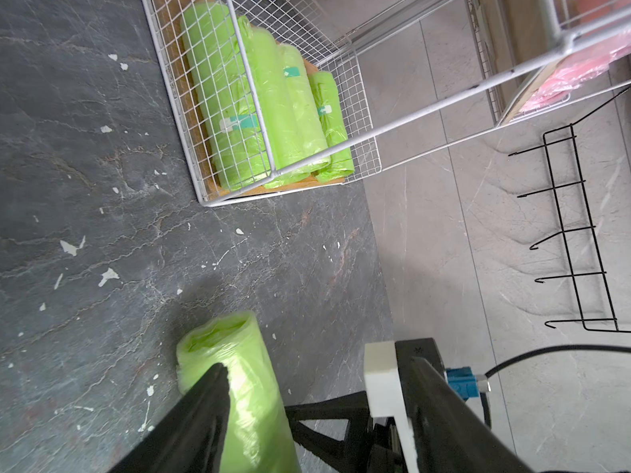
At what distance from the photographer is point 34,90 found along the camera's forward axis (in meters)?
0.149

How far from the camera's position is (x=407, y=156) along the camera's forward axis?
603mm

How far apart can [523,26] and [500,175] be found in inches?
18.08

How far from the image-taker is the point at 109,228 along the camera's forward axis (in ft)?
0.557

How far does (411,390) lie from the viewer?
0.088 metres

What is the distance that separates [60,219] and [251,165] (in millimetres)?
118

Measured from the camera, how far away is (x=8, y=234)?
13.3 cm

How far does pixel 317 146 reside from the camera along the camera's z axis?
11.75 inches

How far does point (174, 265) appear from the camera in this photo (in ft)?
0.660

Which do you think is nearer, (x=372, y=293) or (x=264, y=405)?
(x=264, y=405)

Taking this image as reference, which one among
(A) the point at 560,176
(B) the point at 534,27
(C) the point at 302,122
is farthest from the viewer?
(A) the point at 560,176

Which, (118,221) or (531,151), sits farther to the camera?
(531,151)

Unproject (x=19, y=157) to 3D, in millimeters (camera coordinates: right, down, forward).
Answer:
(-155, -39, 141)

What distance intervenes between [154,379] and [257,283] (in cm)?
11.2

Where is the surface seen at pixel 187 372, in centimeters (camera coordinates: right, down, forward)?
(-7.9, 7.8, 16.9)

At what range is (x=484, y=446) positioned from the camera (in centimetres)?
6.3

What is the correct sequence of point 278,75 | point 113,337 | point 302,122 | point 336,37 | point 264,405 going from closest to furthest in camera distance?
point 113,337 < point 264,405 < point 278,75 < point 302,122 < point 336,37

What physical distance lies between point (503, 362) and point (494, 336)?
1.96 inches

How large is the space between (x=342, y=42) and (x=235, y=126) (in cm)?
53.8

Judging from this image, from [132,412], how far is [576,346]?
2.208 feet

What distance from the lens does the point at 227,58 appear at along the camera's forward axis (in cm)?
20.6

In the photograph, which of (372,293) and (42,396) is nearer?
(42,396)

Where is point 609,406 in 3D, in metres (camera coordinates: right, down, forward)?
(0.521, 0.283, 0.476)
